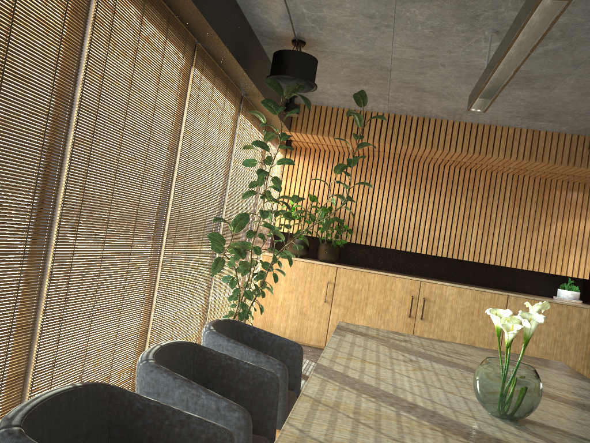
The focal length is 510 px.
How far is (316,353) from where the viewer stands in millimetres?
7233

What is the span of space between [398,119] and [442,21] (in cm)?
298

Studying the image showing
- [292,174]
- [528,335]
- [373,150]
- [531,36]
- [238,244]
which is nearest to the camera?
[528,335]

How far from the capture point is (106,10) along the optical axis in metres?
2.96

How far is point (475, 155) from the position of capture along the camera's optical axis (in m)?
6.95

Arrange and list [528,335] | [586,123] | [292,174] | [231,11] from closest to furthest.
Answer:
1. [528,335]
2. [231,11]
3. [586,123]
4. [292,174]

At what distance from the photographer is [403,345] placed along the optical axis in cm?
372

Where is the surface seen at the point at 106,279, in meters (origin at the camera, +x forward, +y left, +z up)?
(3.40, 1.25, -0.38)

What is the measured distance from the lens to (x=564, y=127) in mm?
6516

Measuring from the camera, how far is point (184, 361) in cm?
277

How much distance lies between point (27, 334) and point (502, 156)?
20.0ft

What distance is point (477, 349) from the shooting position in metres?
4.05

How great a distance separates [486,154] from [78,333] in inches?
223

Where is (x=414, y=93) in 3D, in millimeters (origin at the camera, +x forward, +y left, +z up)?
(6074, -1421, 1524)

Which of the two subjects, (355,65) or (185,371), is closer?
(185,371)

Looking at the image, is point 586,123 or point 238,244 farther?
point 586,123

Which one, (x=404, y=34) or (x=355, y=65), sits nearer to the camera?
(x=404, y=34)

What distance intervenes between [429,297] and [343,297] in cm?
125

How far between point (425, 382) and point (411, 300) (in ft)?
15.9

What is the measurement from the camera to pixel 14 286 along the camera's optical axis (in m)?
2.53

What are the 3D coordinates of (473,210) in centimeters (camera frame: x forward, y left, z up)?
(798, -279, 17)

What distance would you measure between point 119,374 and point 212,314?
2117 mm

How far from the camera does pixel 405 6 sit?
13.1 ft
